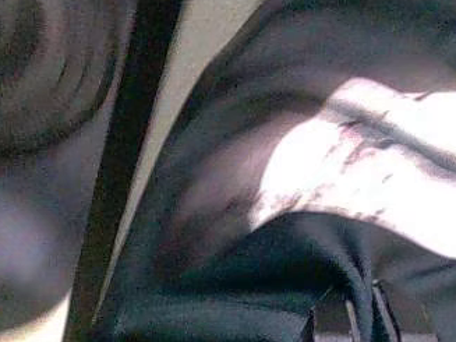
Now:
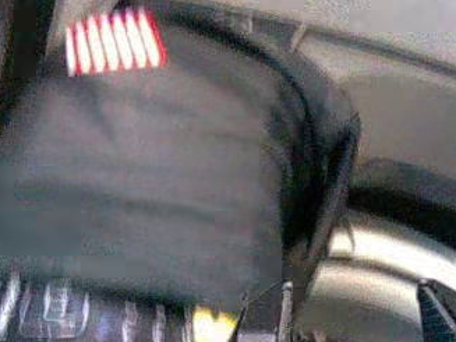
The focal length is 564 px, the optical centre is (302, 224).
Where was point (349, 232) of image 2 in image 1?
out of view
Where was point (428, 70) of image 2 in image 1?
out of view
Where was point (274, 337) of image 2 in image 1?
on the gripper
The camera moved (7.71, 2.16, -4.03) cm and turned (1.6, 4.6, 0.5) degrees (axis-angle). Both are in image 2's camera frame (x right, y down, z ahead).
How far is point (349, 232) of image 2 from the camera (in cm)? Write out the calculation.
Match in image 1: out of view, so can't triangulate
Depth ~ 41.6 cm
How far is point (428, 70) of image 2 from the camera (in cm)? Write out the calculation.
Match in image 1: out of view, so can't triangulate
Depth ~ 35.7 cm
